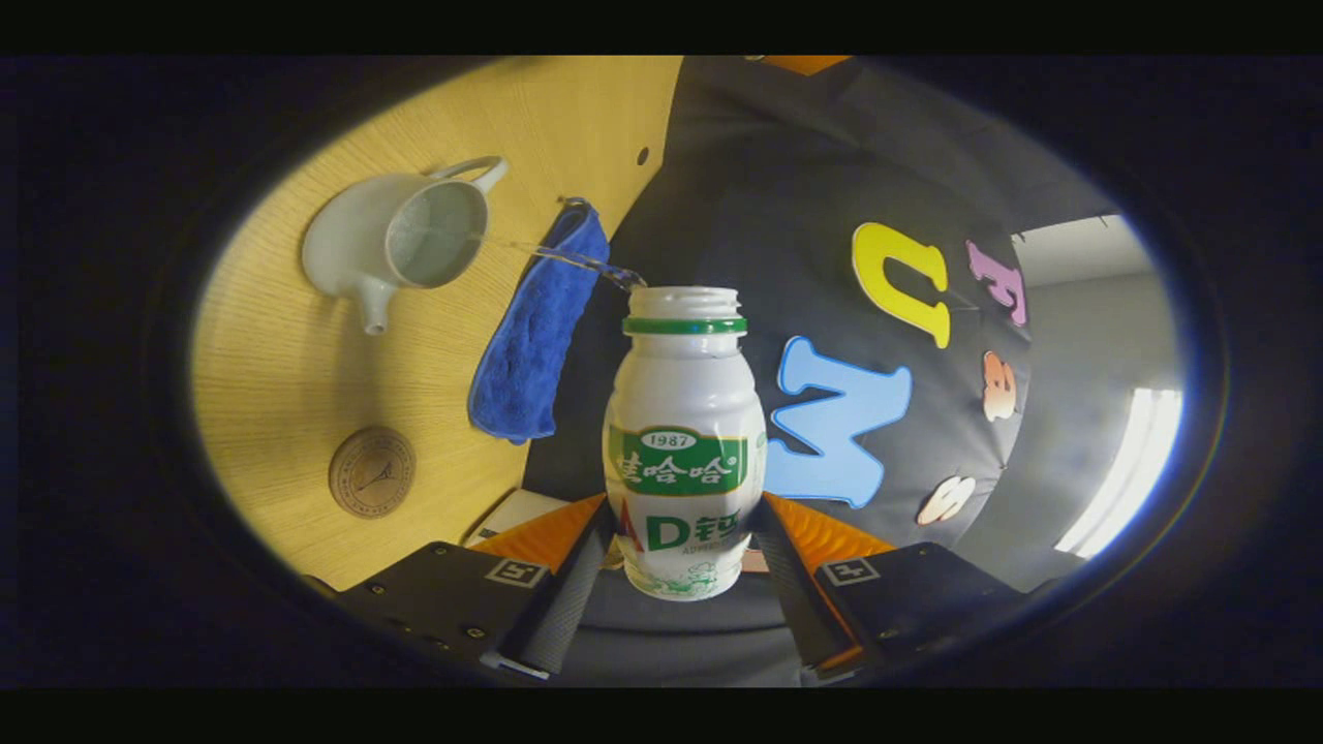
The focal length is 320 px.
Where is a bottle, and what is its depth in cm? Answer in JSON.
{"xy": [682, 427], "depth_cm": 9.2}
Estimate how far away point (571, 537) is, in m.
0.093
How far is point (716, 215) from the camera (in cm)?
48.9
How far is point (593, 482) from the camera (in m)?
0.489
